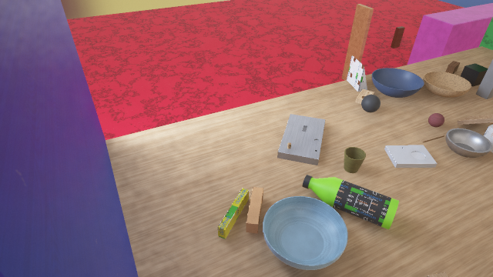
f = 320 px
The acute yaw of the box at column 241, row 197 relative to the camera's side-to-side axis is 66 degrees.
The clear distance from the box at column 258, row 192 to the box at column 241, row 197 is 0.007 metres.
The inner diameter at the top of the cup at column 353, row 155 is 0.047 metres.
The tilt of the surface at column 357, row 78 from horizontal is 89 degrees.
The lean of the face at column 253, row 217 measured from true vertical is 90 degrees.
